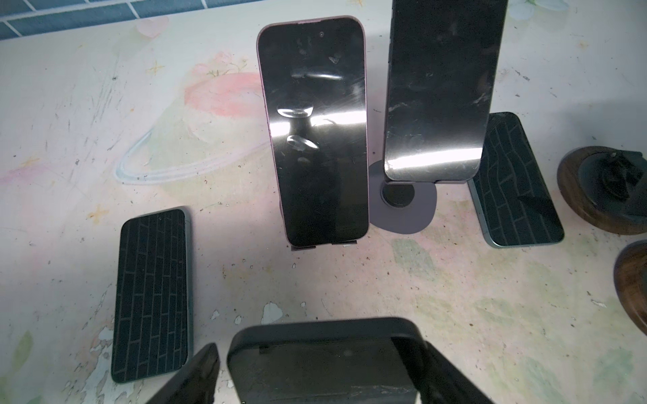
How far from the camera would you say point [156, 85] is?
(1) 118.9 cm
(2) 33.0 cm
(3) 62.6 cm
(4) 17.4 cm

(2)

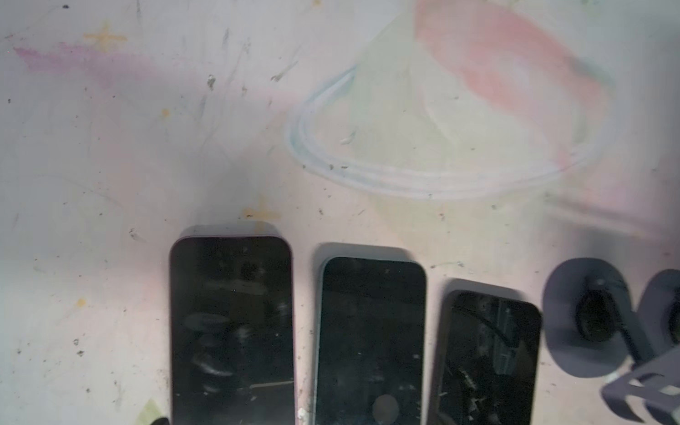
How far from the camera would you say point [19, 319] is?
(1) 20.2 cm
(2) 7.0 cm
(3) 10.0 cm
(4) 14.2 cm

(4)

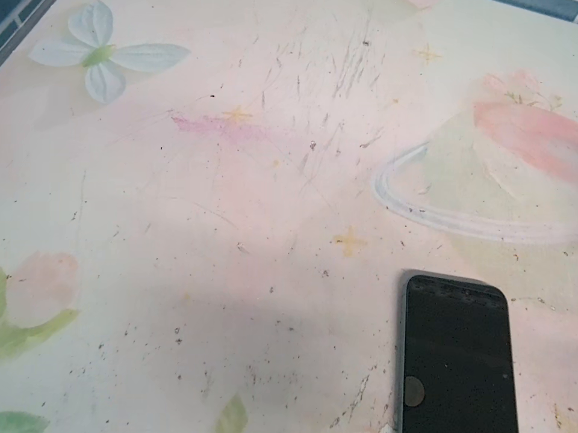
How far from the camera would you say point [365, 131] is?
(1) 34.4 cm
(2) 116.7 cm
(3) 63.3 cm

(1)

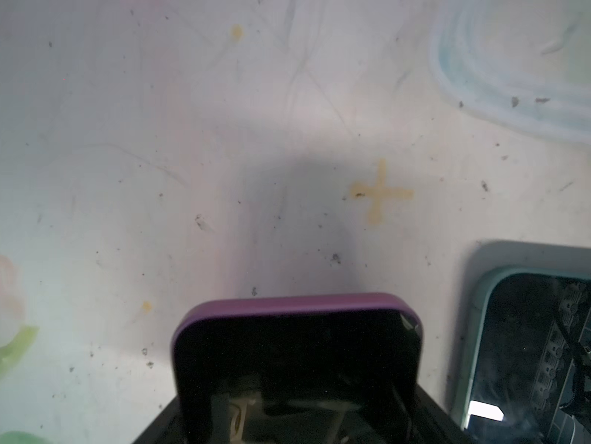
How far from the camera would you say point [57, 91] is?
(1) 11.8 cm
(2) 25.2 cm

(1)

